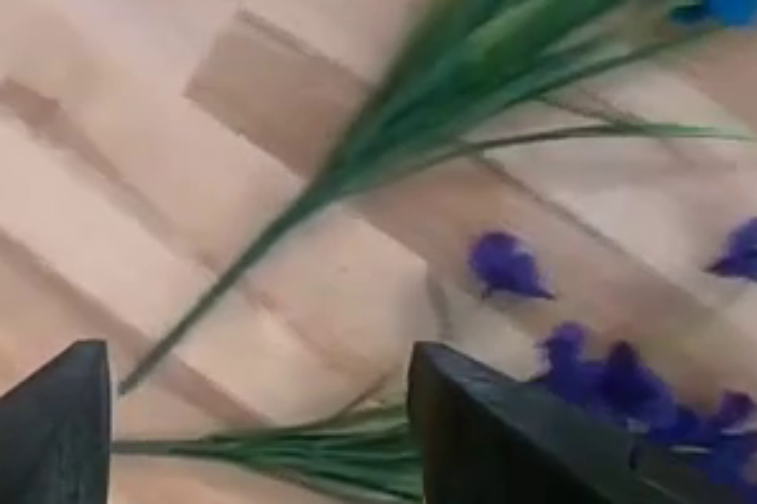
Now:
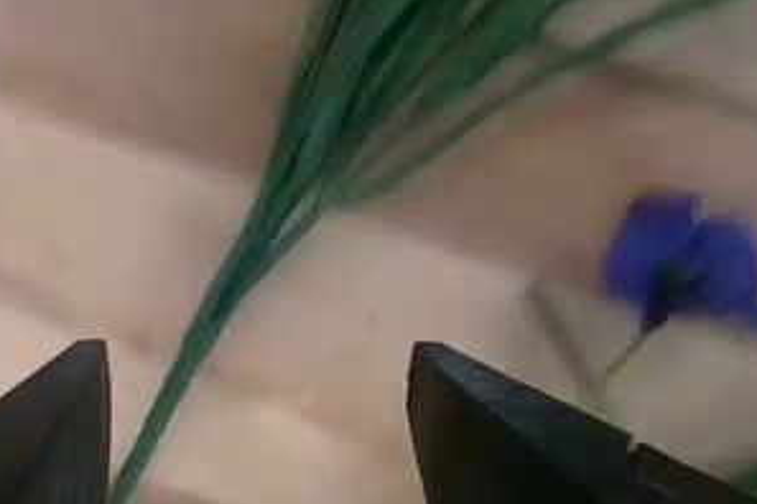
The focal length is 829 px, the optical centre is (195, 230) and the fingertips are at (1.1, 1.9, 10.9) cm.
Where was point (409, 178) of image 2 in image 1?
[382, 195]
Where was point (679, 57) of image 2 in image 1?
[516, 166]
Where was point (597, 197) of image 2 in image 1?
[470, 227]
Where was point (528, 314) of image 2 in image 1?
[424, 283]
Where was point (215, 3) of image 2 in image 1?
[318, 83]
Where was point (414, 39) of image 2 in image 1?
[406, 124]
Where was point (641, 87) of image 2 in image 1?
[498, 176]
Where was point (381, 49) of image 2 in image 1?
[392, 122]
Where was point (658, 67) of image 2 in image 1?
[507, 168]
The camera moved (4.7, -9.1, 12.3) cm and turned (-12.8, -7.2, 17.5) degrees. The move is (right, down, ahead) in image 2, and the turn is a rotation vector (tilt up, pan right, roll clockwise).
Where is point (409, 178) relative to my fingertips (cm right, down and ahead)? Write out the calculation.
Same point in image 1: (382, 195)
Lens distortion: small
With the camera's turn undone = (382, 195) rotated by (12.8, 7.2, -17.5) degrees = (454, -75)
Shift in y = -75 - 178 = -253 px
Pixels from centre = -75 - 230 = -305 px
Depth = (focal length × move down - pixels from centre × move ahead) / shift = (829 × (-9.1) - (-305) × 12.3) / (-253) = (-7543.9 - (-3751.5)) / (-253) = -3792.4 / (-253) = 15.0 cm
Right of the camera = (x - centre x) × depth / focal length = (409 - 195) × 15.0 / 829 = 3.9 cm
Down from the camera = (y - centre y) × depth / focal length = (178 - 230) × 15.0 / 829 = -0.9 cm
From the fingertips = (right, down, depth) - fingertips = (3.9, -0.9, 15.0) - (1.1, 1.9, 10.9) = (2.8, -2.8, 4.1) cm
Would closing now pinch that exact spot? no
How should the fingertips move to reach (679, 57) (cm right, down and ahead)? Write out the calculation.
Same point in image 1: (516, 166)
Lens distortion: small
With the camera's turn undone = (516, 166) rotated by (12.8, 7.2, -17.5) degrees = (596, -159)
Shift in y = -159 - 57 = -216 px
Pixels from centre = -159 - 230 = -389 px
Depth = (focal length × move down - pixels from centre × move ahead) / shift = (829 × (-9.1) - (-389) × 12.3) / (-216) = (-7543.9 - (-4784.7)) / (-216) = -2759.2 / (-216) = 12.8 cm
Right of the camera = (x - centre x) × depth / focal length = (679 - 195) × 12.8 / 829 = 7.5 cm
Down from the camera = (y - centre y) × depth / focal length = (57 - 230) × 12.8 / 829 = -2.7 cm
From the fingertips = (right, down, depth) - fingertips = (7.5, -2.7, 12.8) - (1.1, 1.9, 10.9) = (6.4, -4.6, 1.9) cm
Would closing now pinch that exact spot? no
